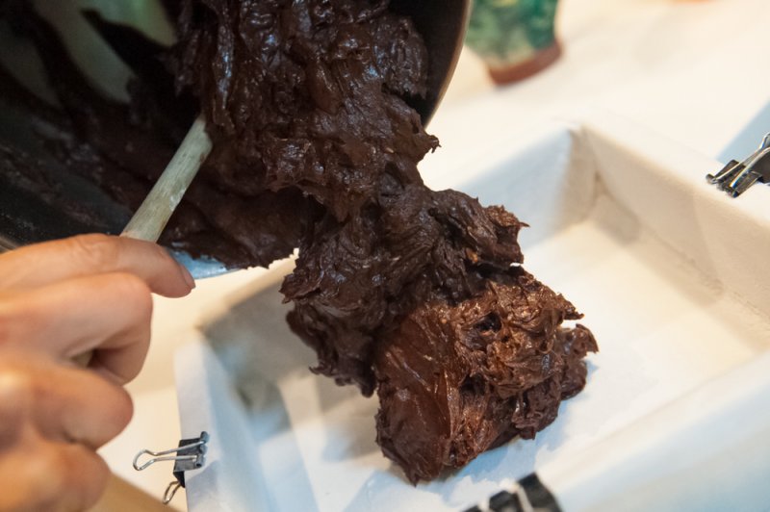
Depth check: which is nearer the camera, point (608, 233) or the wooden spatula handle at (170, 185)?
The wooden spatula handle at (170, 185)

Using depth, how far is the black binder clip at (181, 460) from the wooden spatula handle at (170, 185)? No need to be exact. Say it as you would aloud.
One hundred twelve millimetres

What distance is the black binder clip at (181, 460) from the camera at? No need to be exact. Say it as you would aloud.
Three hundred sixty millimetres

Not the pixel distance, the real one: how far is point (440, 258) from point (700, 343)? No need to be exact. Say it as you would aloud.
One hundred twenty-four millimetres

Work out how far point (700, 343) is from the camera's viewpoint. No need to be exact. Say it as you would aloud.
Three hundred eighty-eight millimetres

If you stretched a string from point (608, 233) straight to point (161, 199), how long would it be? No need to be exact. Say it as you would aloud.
Two hundred thirty-three millimetres

